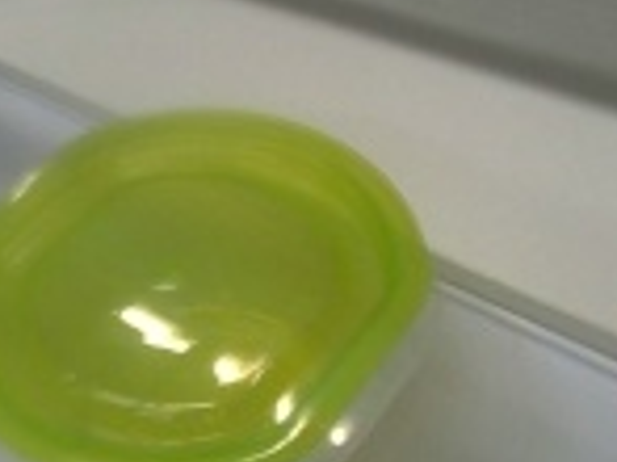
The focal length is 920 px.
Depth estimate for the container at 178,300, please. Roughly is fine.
20 cm

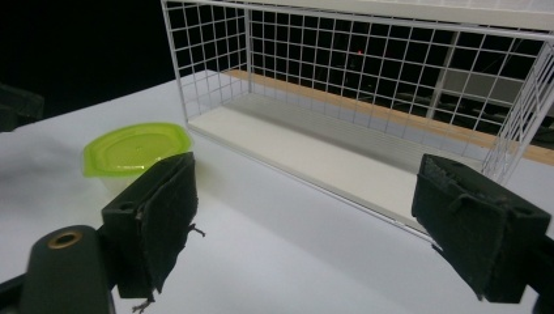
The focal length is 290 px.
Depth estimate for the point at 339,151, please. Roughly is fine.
38 cm

